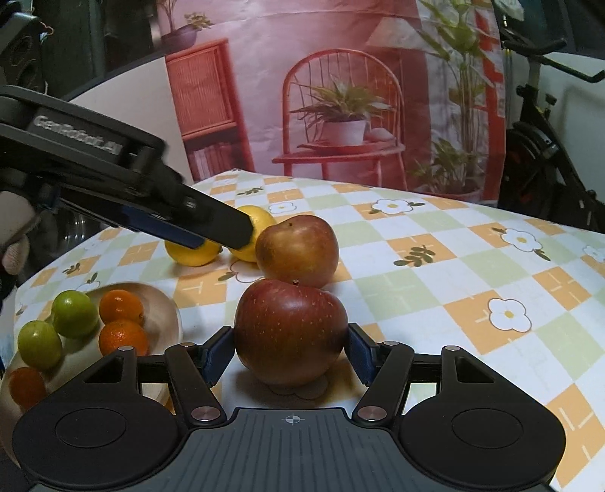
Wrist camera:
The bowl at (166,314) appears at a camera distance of 8.0 inches.
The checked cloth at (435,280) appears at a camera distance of 8.5 inches.
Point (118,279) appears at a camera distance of 11.9 inches.
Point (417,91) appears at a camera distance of 29.8 inches.
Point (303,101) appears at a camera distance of 30.5 inches.
